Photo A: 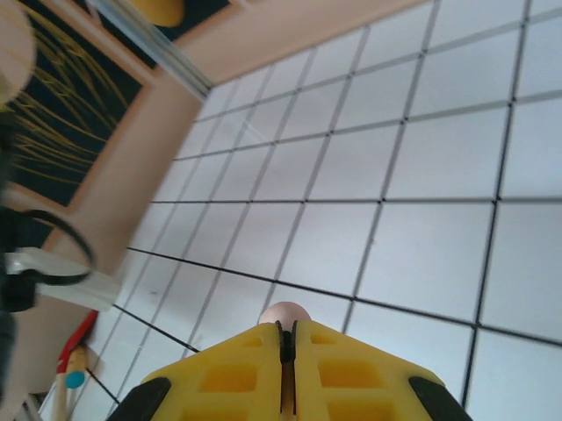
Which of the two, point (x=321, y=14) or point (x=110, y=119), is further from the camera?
Point (x=110, y=119), I'd say.
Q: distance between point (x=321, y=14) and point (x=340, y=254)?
Around 43 centimetres.
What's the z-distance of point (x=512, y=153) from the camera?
Somewhere near 28 centimetres.
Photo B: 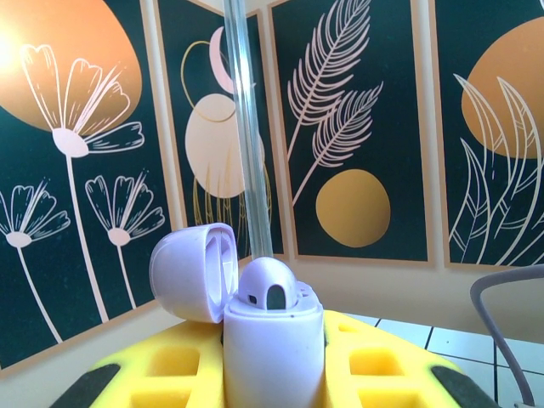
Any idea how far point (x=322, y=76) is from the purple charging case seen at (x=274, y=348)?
~78 centimetres
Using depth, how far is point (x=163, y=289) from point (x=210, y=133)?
~74 centimetres
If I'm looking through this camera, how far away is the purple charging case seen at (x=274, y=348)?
6 centimetres, roughly.
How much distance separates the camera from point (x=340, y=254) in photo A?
Roughly 34 centimetres from the viewpoint.
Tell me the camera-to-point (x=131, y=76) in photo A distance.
74 centimetres.
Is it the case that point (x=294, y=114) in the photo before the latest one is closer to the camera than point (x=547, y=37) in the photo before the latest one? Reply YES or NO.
NO
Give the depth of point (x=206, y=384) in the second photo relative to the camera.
The depth is 6 centimetres.
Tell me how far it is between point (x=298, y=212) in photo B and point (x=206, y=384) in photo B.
Around 79 centimetres.
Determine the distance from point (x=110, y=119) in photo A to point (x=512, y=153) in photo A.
Approximately 70 centimetres.
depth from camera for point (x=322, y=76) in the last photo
Depth: 76 centimetres.
